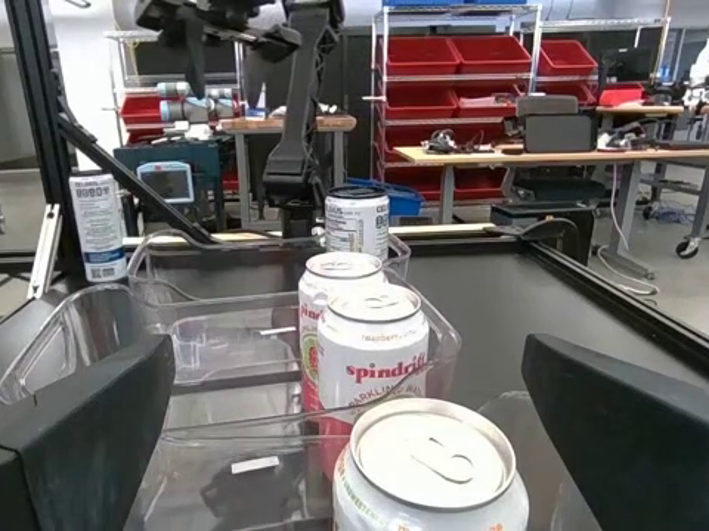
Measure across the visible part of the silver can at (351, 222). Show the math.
True span ≈ 5.6 cm
Edge pixels: (325, 221), (387, 224)
Span in the image = √((387 − 325)² + (224 − 221)²) = 62 px
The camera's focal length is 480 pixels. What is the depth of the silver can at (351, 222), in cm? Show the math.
Depth = focal length × true span / span in the image = 480 × 5.6 / 62 = 43.4 cm
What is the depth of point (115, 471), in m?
0.08
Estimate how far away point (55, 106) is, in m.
0.64
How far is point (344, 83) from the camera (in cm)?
285.2
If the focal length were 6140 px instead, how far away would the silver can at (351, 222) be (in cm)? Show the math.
Depth = focal length × true span / span in the image = 6140 × 5.6 / 62 = 554.6 cm
